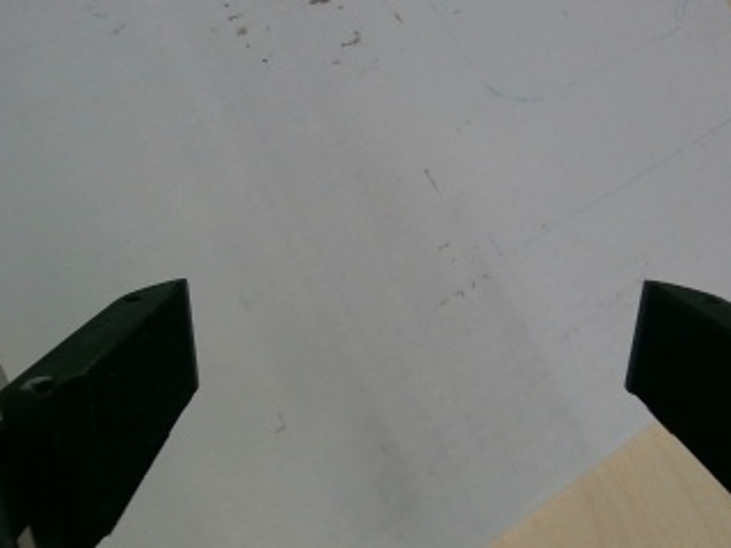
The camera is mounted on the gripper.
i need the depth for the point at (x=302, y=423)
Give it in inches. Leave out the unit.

10

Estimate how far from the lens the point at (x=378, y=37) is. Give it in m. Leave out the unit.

0.30

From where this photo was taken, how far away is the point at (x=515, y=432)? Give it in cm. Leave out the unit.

26

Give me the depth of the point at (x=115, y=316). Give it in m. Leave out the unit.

0.08

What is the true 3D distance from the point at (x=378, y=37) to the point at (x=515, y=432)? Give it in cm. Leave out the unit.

24

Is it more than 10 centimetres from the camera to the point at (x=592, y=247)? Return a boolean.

true

